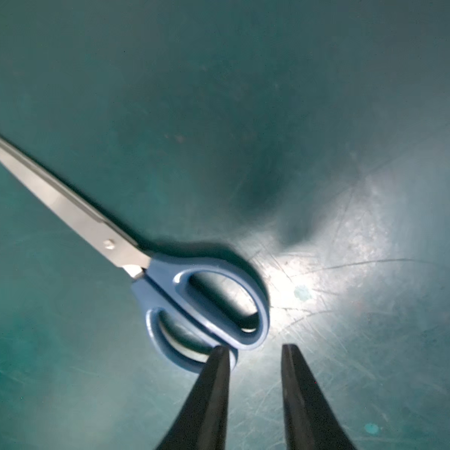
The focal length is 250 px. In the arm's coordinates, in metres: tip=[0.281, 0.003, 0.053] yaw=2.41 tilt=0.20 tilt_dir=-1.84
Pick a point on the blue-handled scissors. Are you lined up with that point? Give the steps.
Blue-handled scissors: at (162, 274)
Where the gripper would land: (249, 306)
Offset right in the picture ≈ -0.044 m
Offset up in the picture ≈ 0.017 m
Picture right, in the arm's axes = (cos(yaw), sin(yaw)) = (cos(2.41), sin(2.41)) = (-0.744, 0.668)
Picture up, in the arm's axes = (-sin(yaw), cos(yaw)) = (-0.668, -0.744)
Move = offset right × picture right + offset up × picture up = -0.044 × (-0.744, 0.668) + 0.017 × (-0.668, -0.744) = (0.021, -0.042) m
Goal = tip + move = (0.281, 0.003) + (0.021, -0.042) = (0.302, -0.039) m
Distance to move = √(0.021² + (-0.042)²) = 0.047 m
Lined up (within 0.02 m)? 0.047 ≥ 0.02, so no
